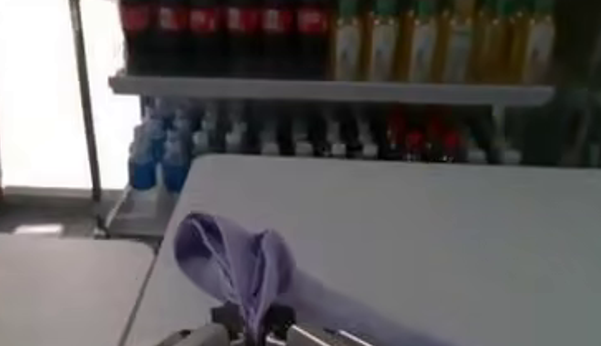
### What's the distance to the spot at pixel column 244, row 221 from the camera position?
51.3 cm.

### What's the distance to the spot at pixel column 225, row 25 from the camera position?
108.5 cm.

### What's the distance to the spot at pixel column 358, row 116 from the camera position?
134.2 cm.

### What's the distance to the spot at pixel column 67, row 78 from the camera position?
173.1 cm.

### What's the distance to the spot at pixel column 376, row 230 from the camera position?
51.5 cm.

### What's the distance to the spot at pixel column 475, row 216 from the camera position?
54.8 cm.

### Measure the spot at pixel column 225, row 25 to the spot at pixel column 244, row 221, straight line.
Looks like 67.3 cm.

